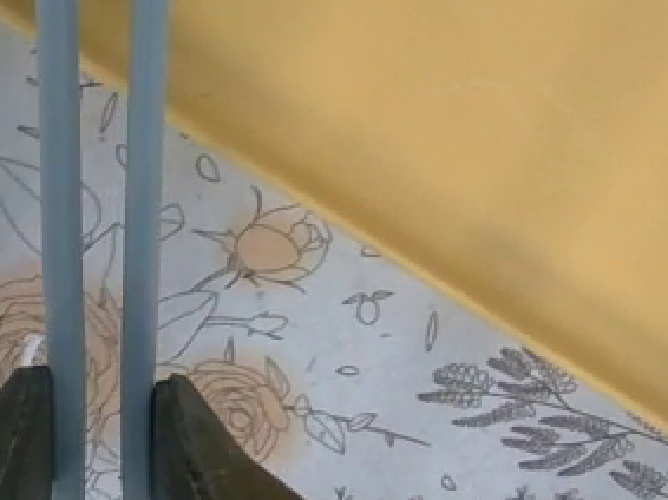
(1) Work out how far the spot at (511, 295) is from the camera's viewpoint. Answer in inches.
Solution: 8.8
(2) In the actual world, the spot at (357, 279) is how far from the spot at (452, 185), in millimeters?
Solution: 27
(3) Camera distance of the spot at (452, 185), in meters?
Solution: 0.214
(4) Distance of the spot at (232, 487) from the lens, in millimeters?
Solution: 98
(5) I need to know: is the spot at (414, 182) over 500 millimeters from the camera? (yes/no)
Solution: no
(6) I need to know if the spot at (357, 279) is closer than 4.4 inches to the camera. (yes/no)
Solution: no
